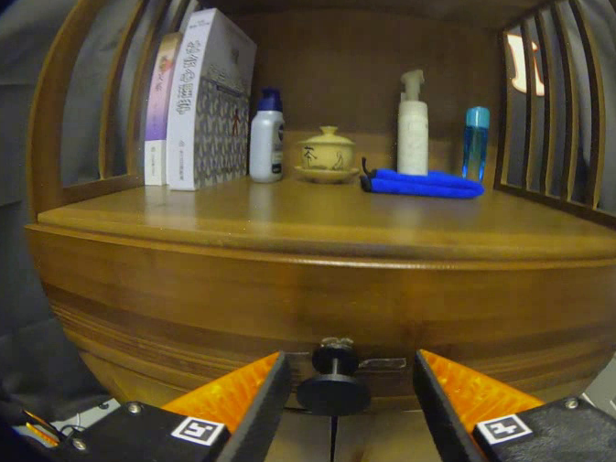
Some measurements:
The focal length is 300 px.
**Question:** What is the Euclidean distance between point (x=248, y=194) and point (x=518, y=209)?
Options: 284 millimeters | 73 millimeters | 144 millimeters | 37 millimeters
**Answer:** 284 millimeters

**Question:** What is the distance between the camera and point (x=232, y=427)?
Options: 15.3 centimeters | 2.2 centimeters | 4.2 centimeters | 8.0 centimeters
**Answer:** 8.0 centimeters

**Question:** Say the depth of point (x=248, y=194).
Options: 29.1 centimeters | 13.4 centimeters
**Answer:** 29.1 centimeters

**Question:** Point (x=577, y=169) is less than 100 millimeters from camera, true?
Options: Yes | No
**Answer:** No

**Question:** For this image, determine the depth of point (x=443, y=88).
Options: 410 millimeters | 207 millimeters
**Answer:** 410 millimeters

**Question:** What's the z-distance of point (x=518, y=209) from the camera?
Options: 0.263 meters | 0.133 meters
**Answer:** 0.263 meters

